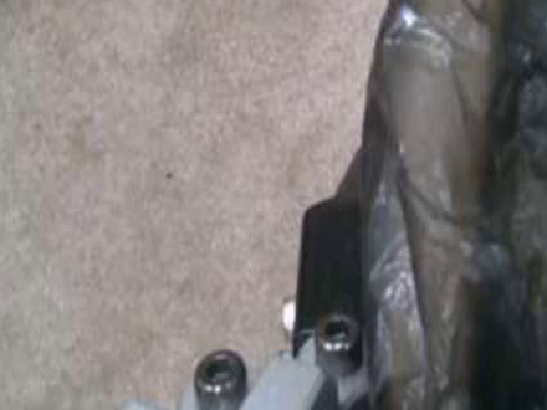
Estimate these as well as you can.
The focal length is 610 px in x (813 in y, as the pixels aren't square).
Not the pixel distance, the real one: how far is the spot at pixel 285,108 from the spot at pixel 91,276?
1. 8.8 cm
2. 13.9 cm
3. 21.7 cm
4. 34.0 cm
3. 21.7 cm
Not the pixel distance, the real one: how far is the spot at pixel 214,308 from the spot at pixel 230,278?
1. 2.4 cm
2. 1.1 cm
1. 2.4 cm
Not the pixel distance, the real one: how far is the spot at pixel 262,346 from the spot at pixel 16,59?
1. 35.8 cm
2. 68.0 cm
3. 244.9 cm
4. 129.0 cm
1. 35.8 cm
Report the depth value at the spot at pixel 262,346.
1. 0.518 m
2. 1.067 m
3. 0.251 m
1. 0.518 m
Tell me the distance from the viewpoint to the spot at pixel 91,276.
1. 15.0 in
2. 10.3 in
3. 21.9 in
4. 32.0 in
3. 21.9 in
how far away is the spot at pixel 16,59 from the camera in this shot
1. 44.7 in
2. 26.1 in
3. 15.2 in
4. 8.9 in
2. 26.1 in
